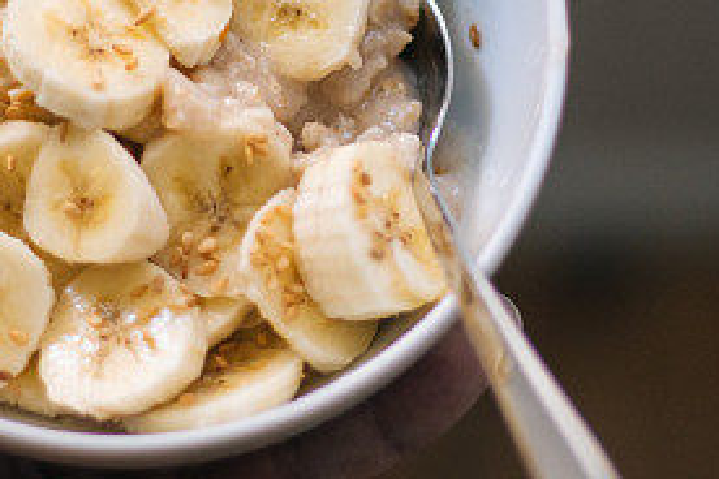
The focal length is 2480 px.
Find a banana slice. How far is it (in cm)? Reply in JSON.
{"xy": [227, 386], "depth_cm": 42.0}
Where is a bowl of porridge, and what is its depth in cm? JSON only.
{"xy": [118, 45], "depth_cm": 42.0}
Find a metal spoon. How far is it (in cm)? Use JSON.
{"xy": [527, 378], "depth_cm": 37.5}
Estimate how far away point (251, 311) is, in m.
0.433
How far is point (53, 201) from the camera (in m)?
0.422
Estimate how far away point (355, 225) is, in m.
0.406
